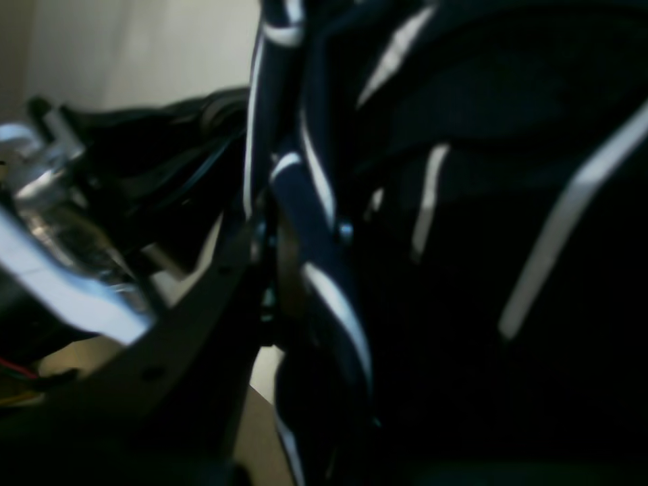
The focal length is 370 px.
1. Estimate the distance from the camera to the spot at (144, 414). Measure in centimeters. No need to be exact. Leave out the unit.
5
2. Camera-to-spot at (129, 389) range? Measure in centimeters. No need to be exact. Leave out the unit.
5
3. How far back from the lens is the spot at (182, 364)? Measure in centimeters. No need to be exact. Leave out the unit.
6
